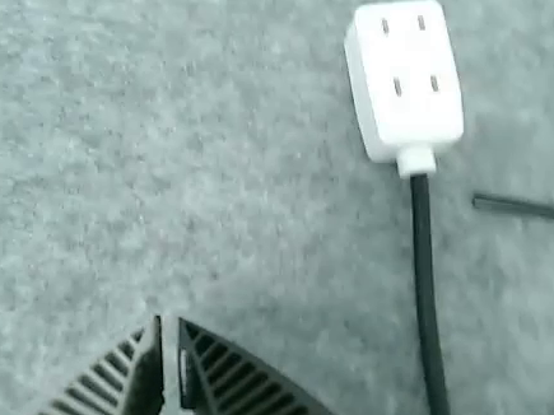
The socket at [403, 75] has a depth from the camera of 160 millimetres.
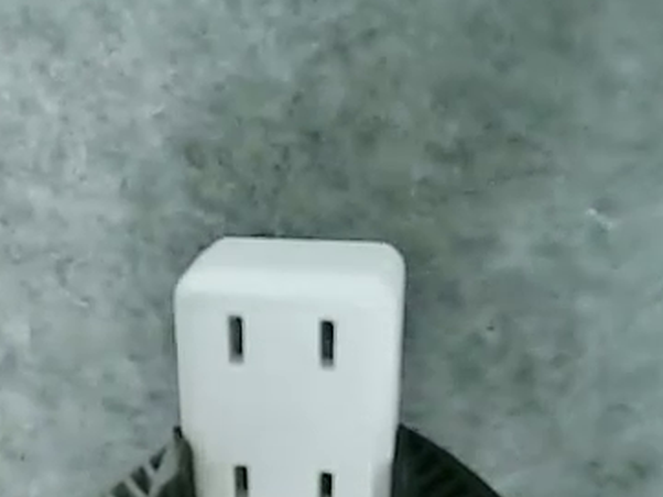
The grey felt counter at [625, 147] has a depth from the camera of 126 millimetres.
